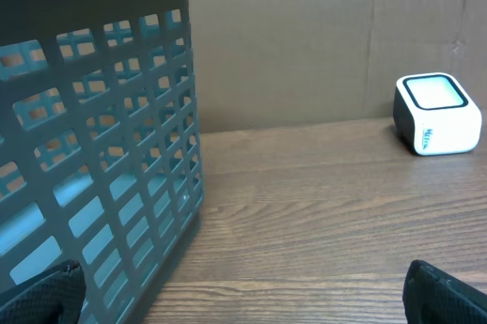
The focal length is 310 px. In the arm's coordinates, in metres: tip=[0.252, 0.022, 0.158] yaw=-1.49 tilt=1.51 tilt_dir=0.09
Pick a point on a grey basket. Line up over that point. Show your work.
Grey basket: pixel (70, 165)
Where the gripper would land: below the picture
Error right in the picture ≈ -0.091 m
Error up in the picture ≈ 0.078 m
Picture right, in the arm's axes = (cos(yaw), sin(yaw)) = (cos(-1.49), sin(-1.49)) = (0.081, -0.997)
Picture up, in the arm's axes = (-sin(yaw), cos(yaw)) = (0.997, 0.081)
Move = error right × picture right + error up × picture up = -0.091 × (0.081, -0.997) + 0.078 × (0.997, 0.081) = (0.070, 0.097) m
New position = tip + move = (0.252, 0.022) + (0.070, 0.097) = (0.322, 0.119) m
Distance to move = √(0.070² + 0.097²) = 0.120 m
Lined up before moving (within 0.02 m)? 0.120 ≥ 0.02, so no
